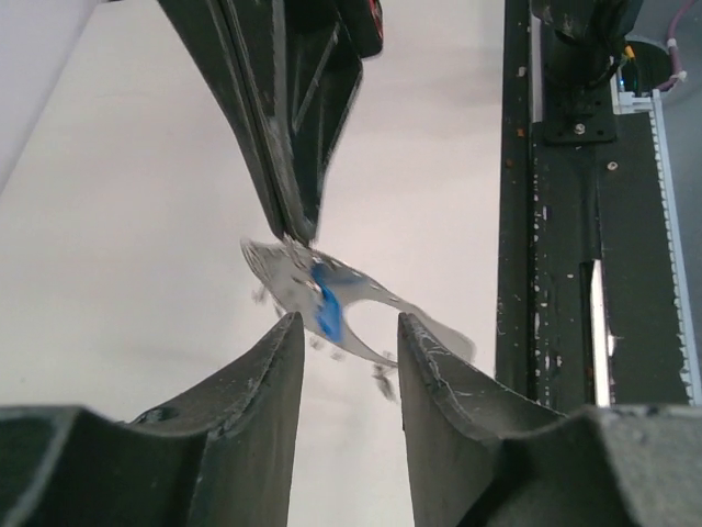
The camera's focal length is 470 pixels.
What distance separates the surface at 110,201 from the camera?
62.9 centimeters
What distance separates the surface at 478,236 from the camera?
48.8 centimeters
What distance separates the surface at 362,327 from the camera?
47.5 centimeters
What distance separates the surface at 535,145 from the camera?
51.0 centimeters
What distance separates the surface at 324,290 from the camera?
18.0 centimeters
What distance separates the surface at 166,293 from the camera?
54.7 centimeters
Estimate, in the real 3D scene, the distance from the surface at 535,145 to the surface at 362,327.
27.2 centimeters
